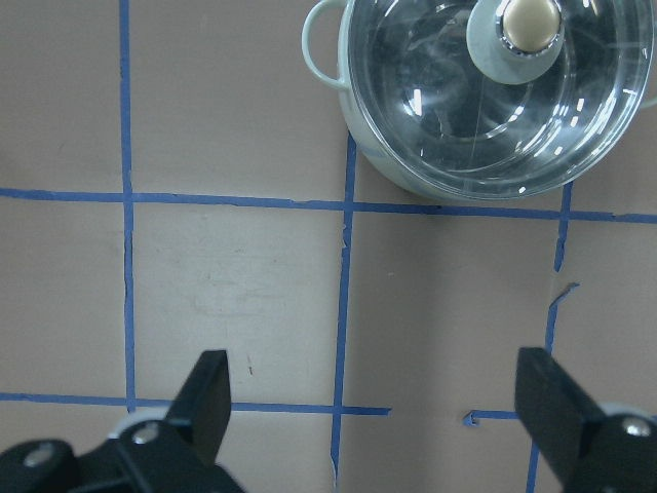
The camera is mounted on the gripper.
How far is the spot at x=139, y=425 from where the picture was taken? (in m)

It's roughly 0.100 metres from the lens.

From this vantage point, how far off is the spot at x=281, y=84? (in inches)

Around 19.9 inches.

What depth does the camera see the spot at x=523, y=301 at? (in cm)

That's 54.5 centimetres.

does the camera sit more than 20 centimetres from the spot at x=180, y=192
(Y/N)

Y

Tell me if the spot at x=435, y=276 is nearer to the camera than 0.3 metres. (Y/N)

N

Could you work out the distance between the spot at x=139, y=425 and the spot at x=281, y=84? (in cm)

Just about 45.4 centimetres.

